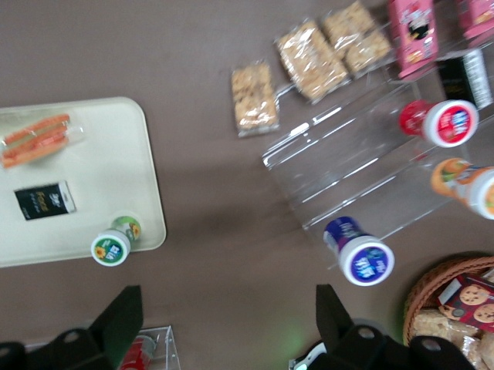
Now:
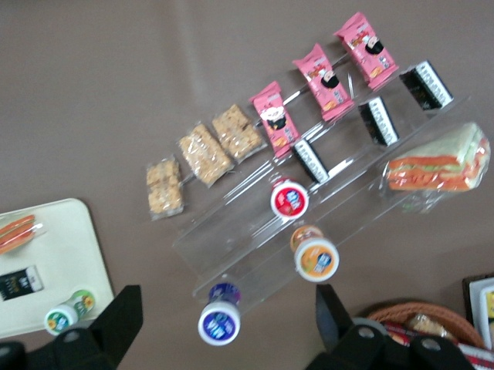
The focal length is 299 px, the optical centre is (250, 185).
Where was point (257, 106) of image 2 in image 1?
[398, 5]
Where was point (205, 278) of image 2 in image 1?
[278, 214]
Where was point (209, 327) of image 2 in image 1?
[358, 266]
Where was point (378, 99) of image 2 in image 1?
out of view
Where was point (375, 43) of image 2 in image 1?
out of view
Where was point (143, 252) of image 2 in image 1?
[208, 177]
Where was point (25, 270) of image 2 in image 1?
[56, 184]
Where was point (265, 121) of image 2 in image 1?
[404, 27]
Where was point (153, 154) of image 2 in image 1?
[239, 54]
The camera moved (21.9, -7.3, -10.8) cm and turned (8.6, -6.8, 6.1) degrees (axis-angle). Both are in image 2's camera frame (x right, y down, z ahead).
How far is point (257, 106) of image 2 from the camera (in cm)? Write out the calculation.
Match in image 1: (398, 5)
Lens distortion: small
Corrected for the turn = (398, 5) rotated by (-8.6, 6.8, -6.1) degrees = (413, 37)
Shift in x = 413 - 257 = 156 px
Pixels from centre = 413 - 250 = 163 px
Depth = (focal length * move right - pixels from centre * move ahead) / shift = (299 * 21.9 - 163 * (-10.8)) / 156 = (6548.1 - (-1760.4)) / 156 = 8308.5 / 156 = 53.3 cm
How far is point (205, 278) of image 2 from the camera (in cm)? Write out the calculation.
Match in image 1: (278, 214)
Lens distortion: small
Corrected for the turn = (278, 214) rotated by (-8.6, 6.8, -6.1) degrees = (321, 256)
Shift in x = 321 - 205 = 116 px
Pixels from centre = 321 - 250 = 71 px
Depth = (focal length * move right - pixels from centre * move ahead) / shift = (299 * 21.9 - 71 * (-10.8)) / 116 = (6548.1 - (-766.8)) / 116 = 7314.9 / 116 = 63.1 cm
